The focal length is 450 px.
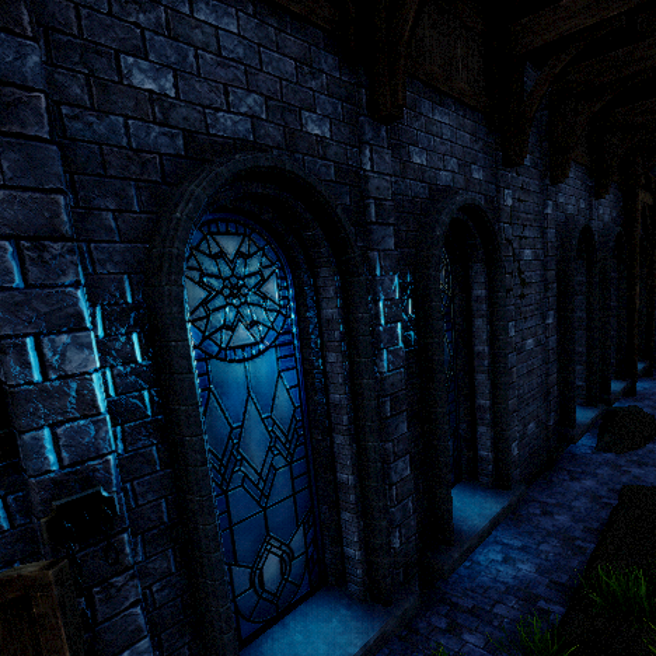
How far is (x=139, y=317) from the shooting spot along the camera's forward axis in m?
2.86

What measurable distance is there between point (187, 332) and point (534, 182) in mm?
6953

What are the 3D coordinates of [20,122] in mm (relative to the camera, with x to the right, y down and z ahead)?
(-1519, -1003, 2425)

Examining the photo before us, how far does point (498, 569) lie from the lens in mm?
5460

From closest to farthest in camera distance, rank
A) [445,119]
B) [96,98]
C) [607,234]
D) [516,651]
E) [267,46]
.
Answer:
1. [96,98]
2. [267,46]
3. [516,651]
4. [445,119]
5. [607,234]

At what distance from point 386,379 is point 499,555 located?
11.0 feet

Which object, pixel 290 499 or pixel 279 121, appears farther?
pixel 290 499

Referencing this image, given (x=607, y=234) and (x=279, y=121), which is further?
(x=607, y=234)

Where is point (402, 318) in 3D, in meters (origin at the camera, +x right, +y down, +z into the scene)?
(0.82, -0.08, 4.86)

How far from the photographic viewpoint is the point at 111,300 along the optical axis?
275 centimetres

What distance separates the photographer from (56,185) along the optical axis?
2.52 meters

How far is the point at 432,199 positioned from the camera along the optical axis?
5.30 m

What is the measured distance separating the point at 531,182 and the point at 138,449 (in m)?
7.29

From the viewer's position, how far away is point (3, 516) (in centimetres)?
241

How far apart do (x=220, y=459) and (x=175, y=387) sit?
3.73 feet

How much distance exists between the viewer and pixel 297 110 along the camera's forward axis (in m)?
3.84

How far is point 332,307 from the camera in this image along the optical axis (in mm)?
4041

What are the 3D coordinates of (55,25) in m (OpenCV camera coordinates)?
(-1.43, -1.58, 2.62)

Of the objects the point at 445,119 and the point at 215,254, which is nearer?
the point at 215,254

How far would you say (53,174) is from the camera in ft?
8.25

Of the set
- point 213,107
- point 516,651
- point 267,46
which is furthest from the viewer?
point 516,651

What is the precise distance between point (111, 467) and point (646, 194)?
15.8m

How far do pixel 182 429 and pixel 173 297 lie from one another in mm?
816
